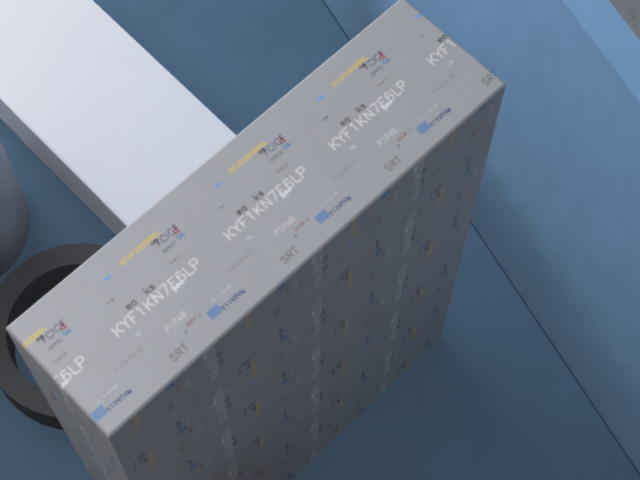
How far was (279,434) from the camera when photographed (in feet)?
2.059

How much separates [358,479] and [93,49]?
29.2 centimetres

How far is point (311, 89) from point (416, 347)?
25.3cm

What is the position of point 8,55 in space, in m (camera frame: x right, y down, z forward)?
(-0.182, -0.108, 0.785)

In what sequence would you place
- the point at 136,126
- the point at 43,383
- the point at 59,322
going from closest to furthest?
the point at 59,322 → the point at 43,383 → the point at 136,126

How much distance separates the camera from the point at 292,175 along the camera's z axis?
0.489 metres

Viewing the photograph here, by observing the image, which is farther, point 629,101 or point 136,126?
point 136,126

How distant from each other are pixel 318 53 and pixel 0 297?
0.811 feet

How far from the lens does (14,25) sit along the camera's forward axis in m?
0.794

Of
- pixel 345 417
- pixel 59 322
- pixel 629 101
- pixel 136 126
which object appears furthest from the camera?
pixel 136 126

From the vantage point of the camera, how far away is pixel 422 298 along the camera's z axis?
2.142ft

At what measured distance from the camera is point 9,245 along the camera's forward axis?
29.73 inches

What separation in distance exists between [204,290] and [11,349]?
302 millimetres

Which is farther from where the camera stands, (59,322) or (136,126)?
(136,126)

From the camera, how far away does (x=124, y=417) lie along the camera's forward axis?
451mm

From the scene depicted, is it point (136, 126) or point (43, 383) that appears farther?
point (136, 126)

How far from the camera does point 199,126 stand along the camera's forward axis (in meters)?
0.766

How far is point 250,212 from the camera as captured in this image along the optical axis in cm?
48.3

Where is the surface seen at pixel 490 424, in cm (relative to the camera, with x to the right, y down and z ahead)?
(9.3, 10.1, 73.5)

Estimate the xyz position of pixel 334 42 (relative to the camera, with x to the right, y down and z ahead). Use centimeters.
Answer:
(0.9, -12.3, 83.7)

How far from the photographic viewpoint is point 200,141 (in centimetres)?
76.2

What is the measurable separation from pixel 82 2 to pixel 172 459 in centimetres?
36.8

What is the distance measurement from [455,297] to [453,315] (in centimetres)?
1.1
